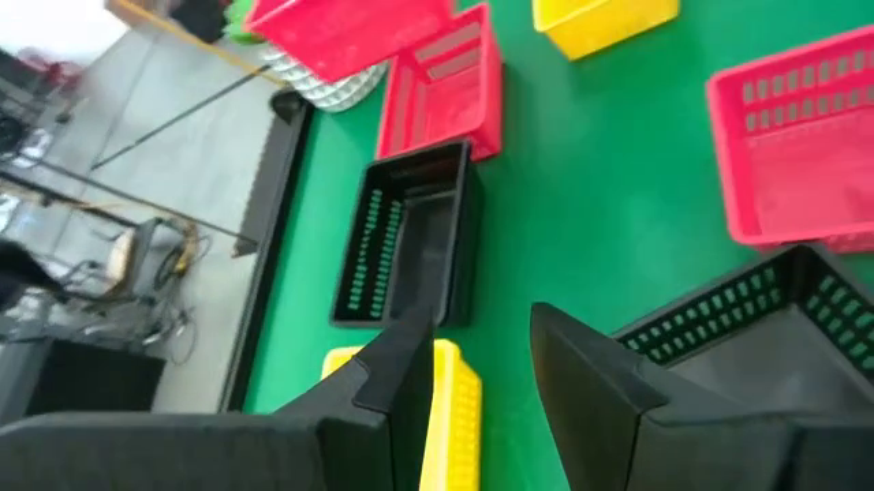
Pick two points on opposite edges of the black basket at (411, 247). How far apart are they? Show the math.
Actual span ~ 11.2 cm
Edges: (351, 228), (477, 242)
Apparent span = sqrt((477 - 351)**2 + (242 - 228)**2) = 127 px
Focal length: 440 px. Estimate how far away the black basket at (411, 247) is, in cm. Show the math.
Distance from the camera = focal length * actual span / apparent span = 440 * 11.2 / 127 = 38.8 cm
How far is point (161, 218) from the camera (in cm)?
273.5
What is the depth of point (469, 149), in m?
0.352
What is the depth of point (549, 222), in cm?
35.4
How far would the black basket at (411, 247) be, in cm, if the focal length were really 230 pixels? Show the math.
Distance from the camera = focal length * actual span / apparent span = 230 * 11.2 / 127 = 20.3 cm
